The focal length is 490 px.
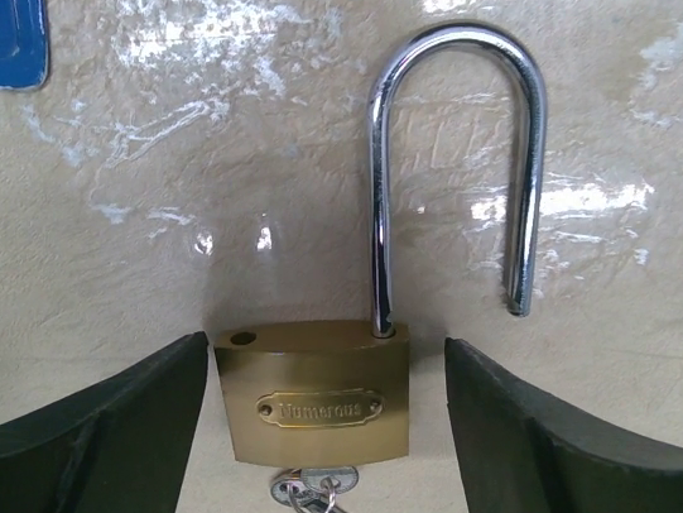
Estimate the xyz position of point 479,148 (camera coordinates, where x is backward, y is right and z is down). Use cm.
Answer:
(-13.0, 3.6, -2.9)

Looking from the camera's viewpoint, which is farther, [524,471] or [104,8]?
[104,8]

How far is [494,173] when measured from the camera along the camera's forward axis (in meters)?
0.132

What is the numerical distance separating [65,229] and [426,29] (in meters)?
0.114

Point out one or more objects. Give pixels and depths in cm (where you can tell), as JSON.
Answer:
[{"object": "brass padlock", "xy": [314, 392], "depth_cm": 14.4}, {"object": "ring", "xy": [312, 493]}]

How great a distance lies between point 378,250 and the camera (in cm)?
13.7

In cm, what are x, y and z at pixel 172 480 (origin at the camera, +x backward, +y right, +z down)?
(-11.7, -4.0, 5.4)

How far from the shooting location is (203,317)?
6.08 inches

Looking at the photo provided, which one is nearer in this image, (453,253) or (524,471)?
(524,471)

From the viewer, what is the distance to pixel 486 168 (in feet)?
0.432

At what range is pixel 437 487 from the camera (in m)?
0.181

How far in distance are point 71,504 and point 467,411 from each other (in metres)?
0.082

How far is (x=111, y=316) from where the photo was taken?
156mm

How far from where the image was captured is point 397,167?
0.133m

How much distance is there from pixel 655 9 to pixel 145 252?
14.7 centimetres

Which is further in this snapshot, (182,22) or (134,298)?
(134,298)

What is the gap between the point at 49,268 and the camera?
150 millimetres

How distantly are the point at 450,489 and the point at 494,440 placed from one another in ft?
0.327
